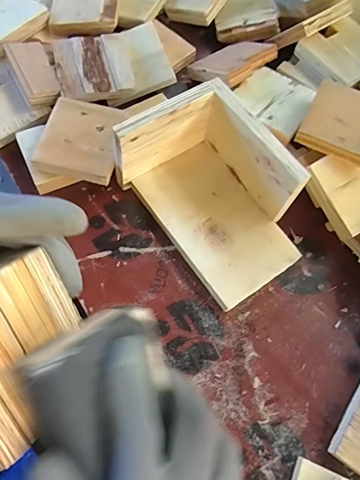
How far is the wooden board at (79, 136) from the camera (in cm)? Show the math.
Edge pixels: (36, 146), (114, 166)
Physical size ≈ 8.8 cm
Size in the image = sqrt((114 - 36)^2 + (166 - 146)^2) = 81 px
Focal length ≈ 380 px
Depth = focal length * physical size / size in the image = 380 * 8.8 / 81 = 41.3 cm
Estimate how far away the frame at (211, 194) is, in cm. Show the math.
Edge pixels: (152, 107), (286, 269)
Physical size ≈ 21.3 cm
Size in the image = sqrt((286 - 152)^2 + (269 - 107)^2) = 210 px
Depth = focal length * physical size / size in the image = 380 * 21.3 / 210 = 38.5 cm
